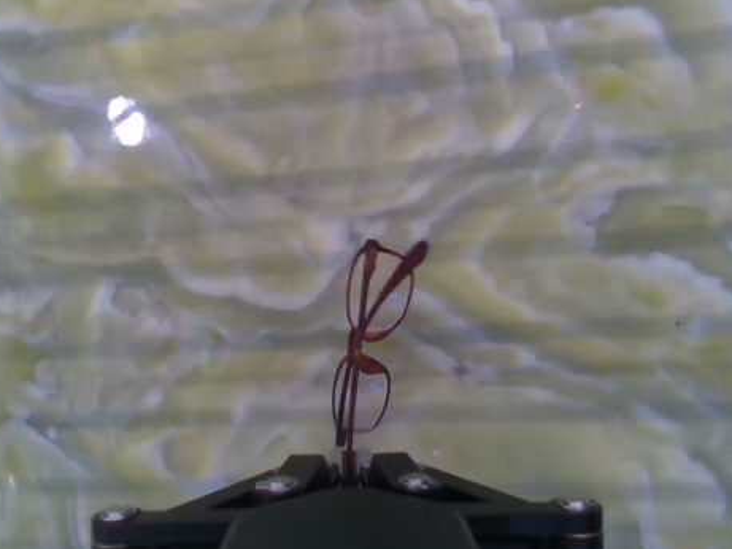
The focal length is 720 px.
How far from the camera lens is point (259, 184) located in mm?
346

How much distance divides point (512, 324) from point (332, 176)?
10.9 centimetres

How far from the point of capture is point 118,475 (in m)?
0.398

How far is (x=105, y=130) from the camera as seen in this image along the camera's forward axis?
356 millimetres

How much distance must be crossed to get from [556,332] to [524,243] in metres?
0.044

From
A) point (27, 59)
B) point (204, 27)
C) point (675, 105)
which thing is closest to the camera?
point (675, 105)

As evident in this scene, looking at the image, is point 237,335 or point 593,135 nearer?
point 593,135

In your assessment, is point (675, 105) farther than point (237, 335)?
No

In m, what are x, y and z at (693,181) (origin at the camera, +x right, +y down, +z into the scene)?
(0.138, -0.039, 0.305)

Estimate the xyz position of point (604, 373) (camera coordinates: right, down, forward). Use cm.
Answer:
(10.9, 4.5, 33.1)

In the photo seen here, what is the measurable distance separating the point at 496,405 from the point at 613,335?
64mm

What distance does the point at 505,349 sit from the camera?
338 millimetres

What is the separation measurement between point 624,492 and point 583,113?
6.97 inches

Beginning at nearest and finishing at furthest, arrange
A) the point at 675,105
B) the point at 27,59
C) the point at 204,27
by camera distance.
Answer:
the point at 675,105, the point at 204,27, the point at 27,59

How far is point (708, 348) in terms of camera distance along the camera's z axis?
1.045 feet

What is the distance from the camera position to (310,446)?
0.370 m

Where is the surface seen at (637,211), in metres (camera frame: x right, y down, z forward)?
(0.118, -0.027, 0.313)

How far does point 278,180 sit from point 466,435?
0.505ft

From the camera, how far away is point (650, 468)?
33.6 cm

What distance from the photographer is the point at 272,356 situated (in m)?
0.364

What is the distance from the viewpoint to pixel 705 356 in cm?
32.0

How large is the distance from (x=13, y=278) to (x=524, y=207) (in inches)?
10.62
